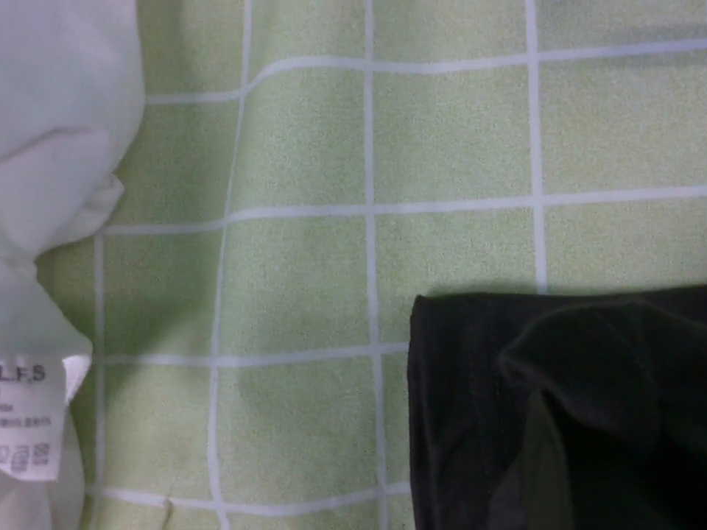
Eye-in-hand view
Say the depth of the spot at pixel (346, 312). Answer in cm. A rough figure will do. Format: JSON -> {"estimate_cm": 18}
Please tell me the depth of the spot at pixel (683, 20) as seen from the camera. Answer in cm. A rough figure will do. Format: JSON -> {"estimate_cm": 18}
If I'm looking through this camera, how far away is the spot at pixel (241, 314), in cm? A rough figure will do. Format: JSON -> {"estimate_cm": 18}
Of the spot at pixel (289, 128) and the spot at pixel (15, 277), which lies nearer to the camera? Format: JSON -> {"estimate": "spot at pixel (15, 277)"}
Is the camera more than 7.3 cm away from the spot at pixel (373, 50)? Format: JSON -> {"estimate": true}
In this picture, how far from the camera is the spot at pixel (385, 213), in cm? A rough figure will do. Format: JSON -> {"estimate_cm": 18}
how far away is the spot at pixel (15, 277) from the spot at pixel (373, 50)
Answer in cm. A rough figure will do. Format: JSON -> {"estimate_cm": 10}
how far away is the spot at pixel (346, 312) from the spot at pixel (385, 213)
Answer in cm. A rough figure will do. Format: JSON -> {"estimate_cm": 3}
